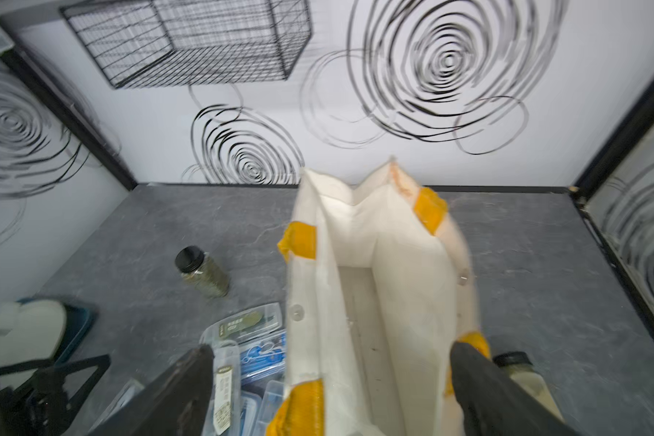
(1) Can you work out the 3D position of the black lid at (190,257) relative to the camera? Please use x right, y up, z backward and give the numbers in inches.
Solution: (-9.1, -2.5, -15.6)
